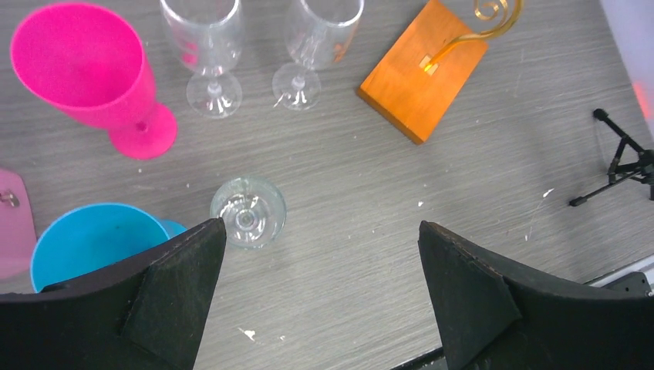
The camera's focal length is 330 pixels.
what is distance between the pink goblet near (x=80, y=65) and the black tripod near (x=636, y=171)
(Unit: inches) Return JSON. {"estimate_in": 29.0}
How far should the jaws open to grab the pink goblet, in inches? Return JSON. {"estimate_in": 3.2}
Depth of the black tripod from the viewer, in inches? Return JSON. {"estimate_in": 20.2}
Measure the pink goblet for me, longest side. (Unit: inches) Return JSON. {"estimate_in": 6.9}
